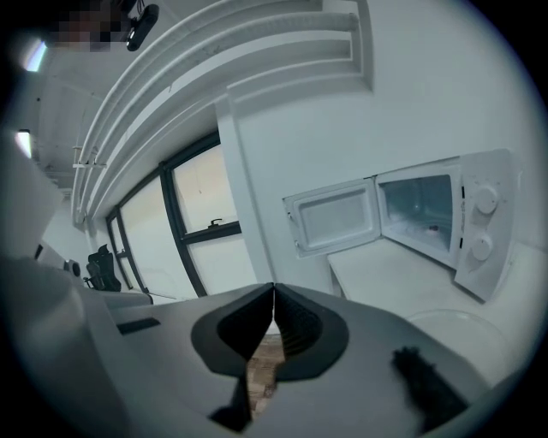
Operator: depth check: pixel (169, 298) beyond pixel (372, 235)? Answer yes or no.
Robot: yes
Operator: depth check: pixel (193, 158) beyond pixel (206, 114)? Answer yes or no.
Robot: yes
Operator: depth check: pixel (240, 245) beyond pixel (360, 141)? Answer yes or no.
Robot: yes
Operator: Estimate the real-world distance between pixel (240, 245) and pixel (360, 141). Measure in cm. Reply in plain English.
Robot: Around 113.5 centimeters.
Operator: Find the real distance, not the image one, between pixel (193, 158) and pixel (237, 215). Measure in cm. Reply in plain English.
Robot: Looks like 84.9 centimeters.
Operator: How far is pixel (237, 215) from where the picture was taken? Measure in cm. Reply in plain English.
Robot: Estimated at 72.8 centimeters.
